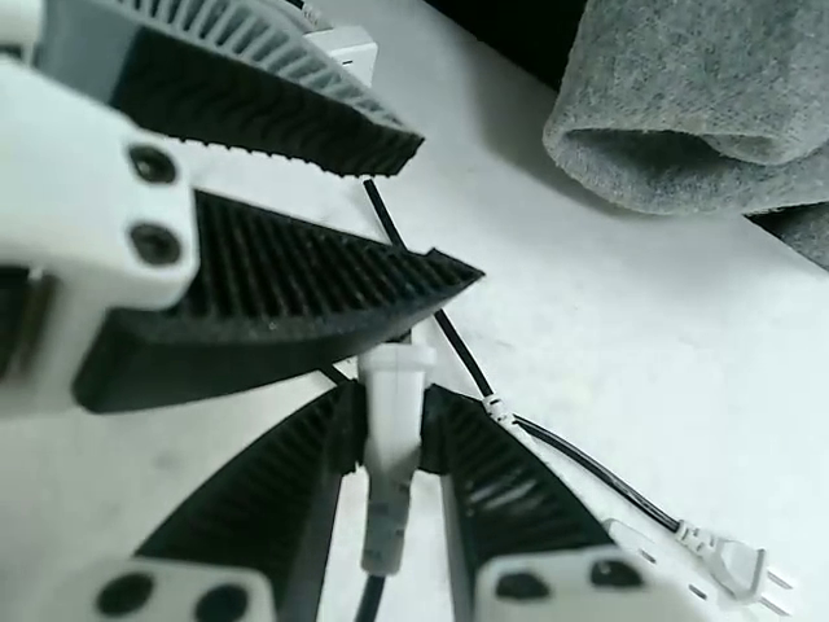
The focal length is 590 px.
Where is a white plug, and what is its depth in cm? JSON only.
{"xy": [391, 426], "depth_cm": 12.3}
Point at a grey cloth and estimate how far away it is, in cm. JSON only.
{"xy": [701, 117], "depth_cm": 27.5}
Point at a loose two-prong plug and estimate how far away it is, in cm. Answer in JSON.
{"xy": [719, 559], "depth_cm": 25.3}
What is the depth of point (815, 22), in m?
0.242
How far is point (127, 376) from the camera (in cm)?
6.9
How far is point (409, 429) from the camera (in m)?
0.124
